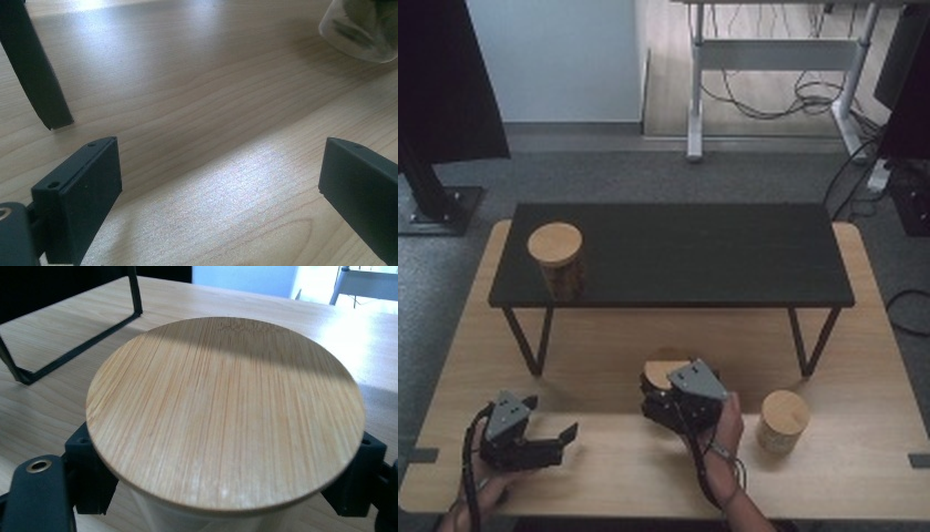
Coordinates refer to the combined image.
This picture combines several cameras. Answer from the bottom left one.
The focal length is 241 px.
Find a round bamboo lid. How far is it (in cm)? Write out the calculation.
Position in the image: (225, 411)
Edges: (86, 424), (364, 424)
Size in the image = 364 − 86 = 278 px
Real size ≈ 7.7 cm
Depth = focal length × real size / size in the image = 241 × 7.7 / 278 = 6.7 cm
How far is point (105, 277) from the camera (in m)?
1.368
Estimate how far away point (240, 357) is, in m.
0.092
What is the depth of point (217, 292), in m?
0.455
